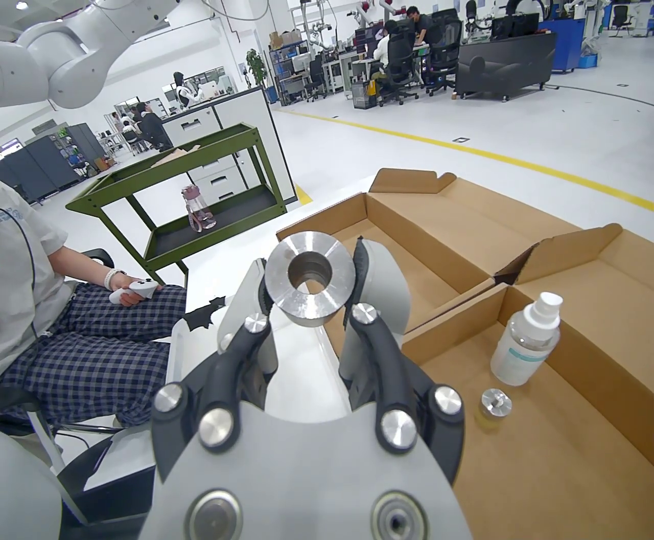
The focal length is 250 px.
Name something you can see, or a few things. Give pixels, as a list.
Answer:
- metal ring (306,307)

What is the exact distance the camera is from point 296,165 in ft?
9.13

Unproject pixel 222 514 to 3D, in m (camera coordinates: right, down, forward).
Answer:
(-0.017, 0.049, 0.044)

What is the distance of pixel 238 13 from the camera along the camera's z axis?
498.2 cm

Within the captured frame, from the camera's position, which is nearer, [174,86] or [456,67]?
[456,67]

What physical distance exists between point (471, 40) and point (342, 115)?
203.7 cm

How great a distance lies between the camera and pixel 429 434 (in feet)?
0.20

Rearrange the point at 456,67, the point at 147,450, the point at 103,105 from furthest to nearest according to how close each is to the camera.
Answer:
the point at 103,105 → the point at 456,67 → the point at 147,450

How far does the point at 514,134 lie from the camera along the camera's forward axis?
203.0 cm

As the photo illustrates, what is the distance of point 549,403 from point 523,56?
13.089 ft

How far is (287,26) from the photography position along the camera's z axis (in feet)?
16.34

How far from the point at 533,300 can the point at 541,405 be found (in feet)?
0.36

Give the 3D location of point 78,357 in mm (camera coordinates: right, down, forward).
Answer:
(-534, 221, 534)

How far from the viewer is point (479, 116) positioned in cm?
256.5

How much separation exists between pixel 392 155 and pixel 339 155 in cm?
60.3

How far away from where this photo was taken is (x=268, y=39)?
5.06 m

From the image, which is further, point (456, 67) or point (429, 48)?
point (429, 48)

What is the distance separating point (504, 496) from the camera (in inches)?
7.61
